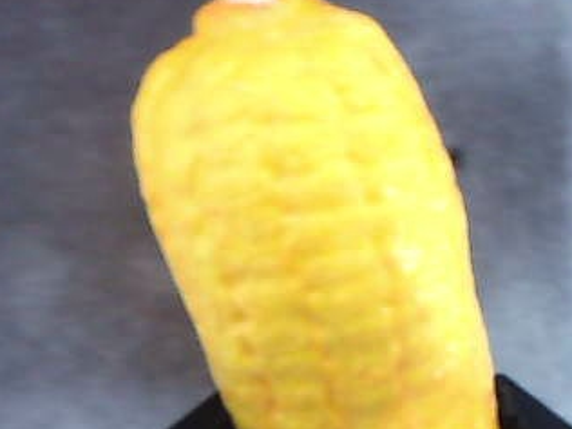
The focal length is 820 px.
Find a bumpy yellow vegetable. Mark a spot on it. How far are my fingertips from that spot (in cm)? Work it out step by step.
Where the fingertips would meet: pixel (371, 402), depth: about 13.3 cm
Bumpy yellow vegetable: pixel (305, 200), depth: about 10.0 cm
Forward = object depth - fingertip depth = 10.0 - 13.3 = -3.3 cm
Right of the fingertips: about -0.8 cm
Down from the fingertips: about -3.1 cm
Straight-line distance = sqrt(forward^2 + right^2 + down^2) = sqrt((-3.3)^2 + (-0.8)^2 + (-3.1)^2) = 4.6 cm
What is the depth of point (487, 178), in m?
0.151
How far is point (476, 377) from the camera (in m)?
0.114
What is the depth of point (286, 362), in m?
0.105
